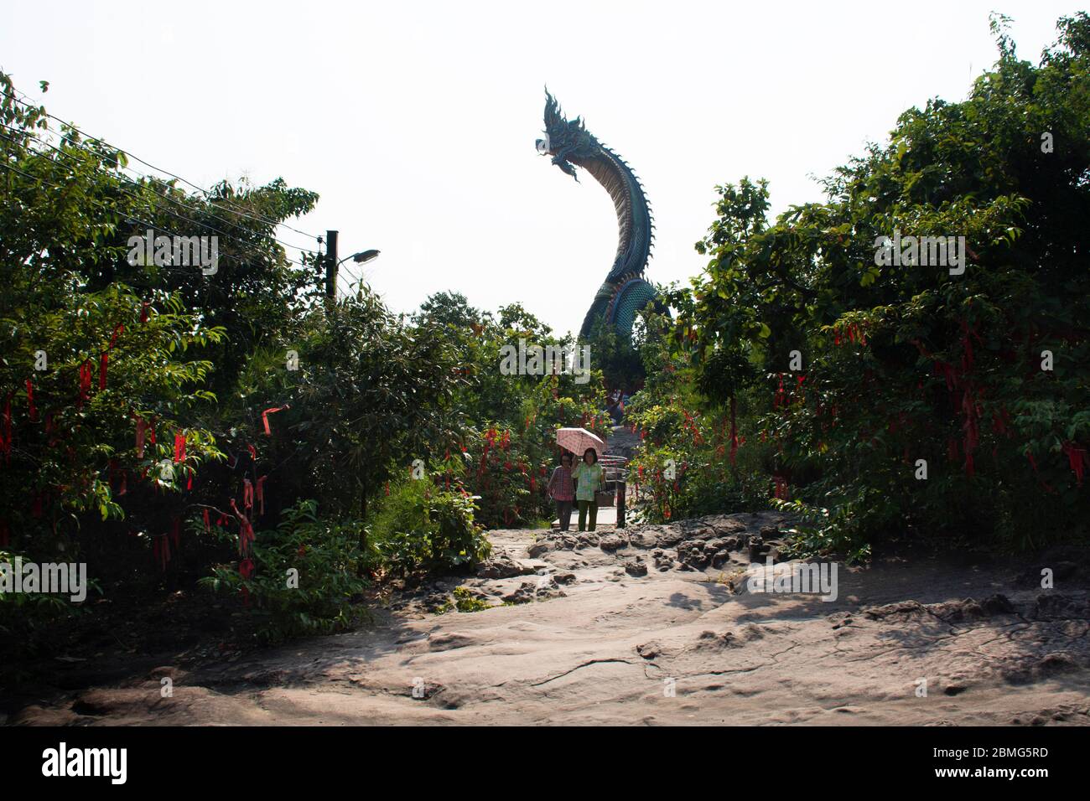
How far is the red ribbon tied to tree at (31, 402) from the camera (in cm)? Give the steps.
Opposite edges: (27, 378), (33, 421)
Real span ~ 30.6 cm
Apparent span = sqrt((33 - 27)**2 + (421 - 378)**2) = 43 px
Focal length ~ 840 px
Depth = focal length * real span / apparent span = 840 * 30.6 / 43 = 597.8 cm
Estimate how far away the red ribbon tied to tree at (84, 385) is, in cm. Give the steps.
Opposite edges: (84, 361), (83, 406)
Real span ~ 32.5 cm
Apparent span = sqrt((84 - 83)**2 + (406 - 361)**2) = 45 px
Depth = focal length * real span / apparent span = 840 * 32.5 / 45 = 606.7 cm
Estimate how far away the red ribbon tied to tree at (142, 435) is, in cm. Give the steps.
Opposite edges: (142, 417), (138, 458)
Real span ~ 33.3 cm
Apparent span = sqrt((142 - 138)**2 + (458 - 417)**2) = 41 px
Depth = focal length * real span / apparent span = 840 * 33.3 / 41 = 682.2 cm
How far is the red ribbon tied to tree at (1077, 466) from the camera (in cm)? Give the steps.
Opposite edges: (1070, 443), (1081, 483)
Real span ~ 34.9 cm
Apparent span = sqrt((1081 - 1070)**2 + (483 - 443)**2) = 41 px
Depth = focal length * real span / apparent span = 840 * 34.9 / 41 = 715.0 cm
